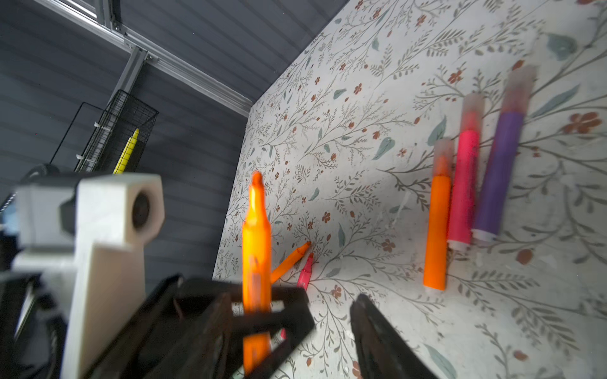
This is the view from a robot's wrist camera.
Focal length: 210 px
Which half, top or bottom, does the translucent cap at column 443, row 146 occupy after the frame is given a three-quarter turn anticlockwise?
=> bottom
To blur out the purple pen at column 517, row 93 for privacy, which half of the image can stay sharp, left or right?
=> left
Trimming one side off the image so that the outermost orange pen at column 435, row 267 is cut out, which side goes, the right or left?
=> right
